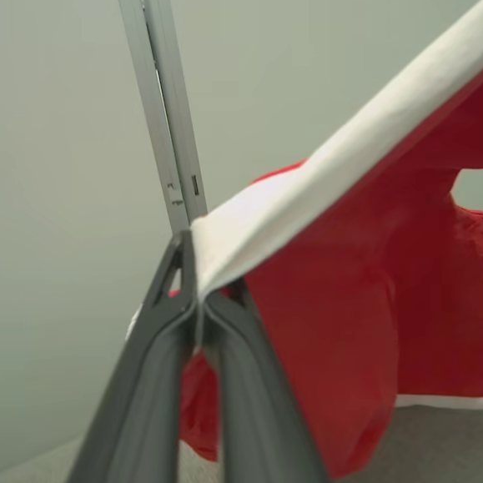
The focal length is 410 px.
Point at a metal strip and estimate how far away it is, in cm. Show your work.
Pixel: (167, 78)
Edges: (139, 85), (184, 76)
Size in pixels = √((184 - 139)² + (85 - 76)²) = 46 px
Physical size ≈ 7.0 cm
Depth = focal length × physical size / size in pixels = 410 × 7.0 / 46 = 62.4 cm
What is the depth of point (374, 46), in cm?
70.0
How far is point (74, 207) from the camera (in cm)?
57.9
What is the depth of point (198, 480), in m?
0.283
